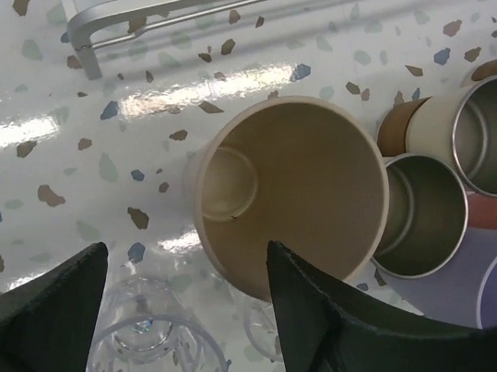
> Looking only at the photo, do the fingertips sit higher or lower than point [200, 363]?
higher
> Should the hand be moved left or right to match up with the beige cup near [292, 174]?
right
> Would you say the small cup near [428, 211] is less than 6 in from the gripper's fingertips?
no
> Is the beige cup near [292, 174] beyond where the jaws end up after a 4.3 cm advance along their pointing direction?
yes
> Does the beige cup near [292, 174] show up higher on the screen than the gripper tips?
yes
